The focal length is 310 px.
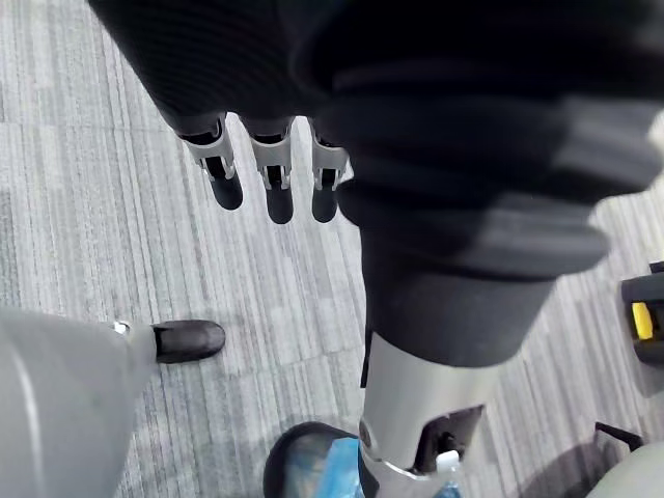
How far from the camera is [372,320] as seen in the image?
0.252 ft

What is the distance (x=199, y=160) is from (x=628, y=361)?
147.4 cm

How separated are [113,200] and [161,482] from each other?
456mm

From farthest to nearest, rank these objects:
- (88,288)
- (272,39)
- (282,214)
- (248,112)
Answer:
(88,288) > (282,214) > (248,112) > (272,39)

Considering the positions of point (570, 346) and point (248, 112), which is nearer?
point (248, 112)

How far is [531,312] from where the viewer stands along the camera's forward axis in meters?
0.068

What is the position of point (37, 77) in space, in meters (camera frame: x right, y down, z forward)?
(-0.507, -0.308, 0.522)

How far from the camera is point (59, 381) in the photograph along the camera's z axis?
0.661 ft

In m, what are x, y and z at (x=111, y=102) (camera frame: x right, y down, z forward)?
(-0.406, -0.281, 0.561)

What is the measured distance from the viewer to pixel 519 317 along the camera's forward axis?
67mm

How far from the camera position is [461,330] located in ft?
0.215

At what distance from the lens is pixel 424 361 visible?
7.1 cm

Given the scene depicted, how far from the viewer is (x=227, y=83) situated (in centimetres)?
7.1

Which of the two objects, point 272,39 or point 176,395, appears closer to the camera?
point 272,39

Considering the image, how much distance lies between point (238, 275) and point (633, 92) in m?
0.584

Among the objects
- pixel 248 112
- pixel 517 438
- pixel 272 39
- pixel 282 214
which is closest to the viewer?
pixel 272 39

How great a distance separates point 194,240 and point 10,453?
17.04 inches

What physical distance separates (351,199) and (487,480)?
90.3 centimetres

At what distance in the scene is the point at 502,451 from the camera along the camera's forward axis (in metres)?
0.756

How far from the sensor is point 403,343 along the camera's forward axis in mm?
71

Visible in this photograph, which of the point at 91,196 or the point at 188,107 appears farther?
the point at 91,196

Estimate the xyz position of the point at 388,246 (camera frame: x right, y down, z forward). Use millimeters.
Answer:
(10, -3, 64)

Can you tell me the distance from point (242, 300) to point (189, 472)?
10.93 inches
